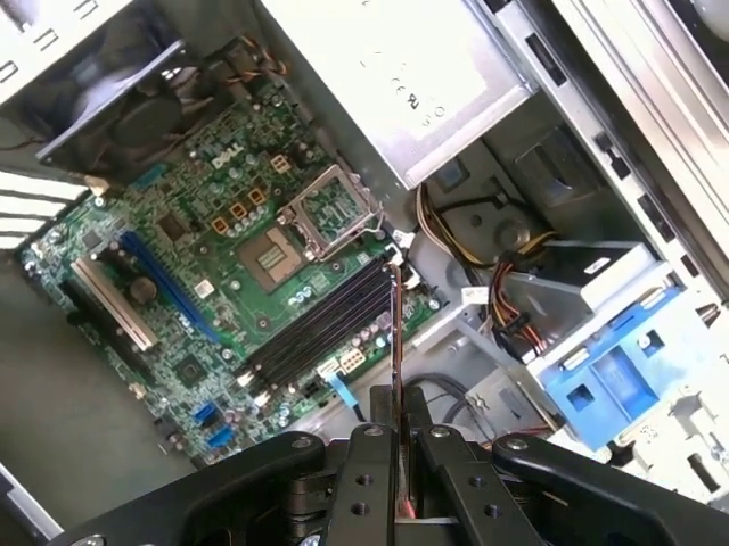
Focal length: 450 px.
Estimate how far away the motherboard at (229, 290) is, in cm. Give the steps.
Actual size ≈ 24.9 cm
Edge pixels: (120, 375), (363, 186)
Size in the image = sqrt((363 - 120)^2 + (375 - 186)^2) = 308 px
Depth = focal length * actual size / size in the image = 450 * 24.9 / 308 = 36.4 cm
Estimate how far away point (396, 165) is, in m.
0.216
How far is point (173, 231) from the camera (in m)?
0.353
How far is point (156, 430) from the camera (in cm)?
36.3
